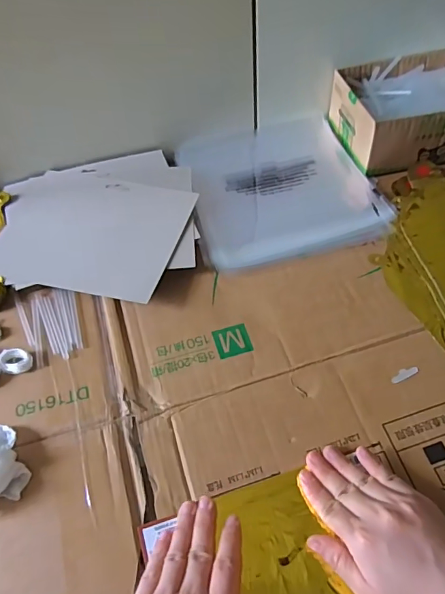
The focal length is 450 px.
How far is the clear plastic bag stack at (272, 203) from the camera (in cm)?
54.7
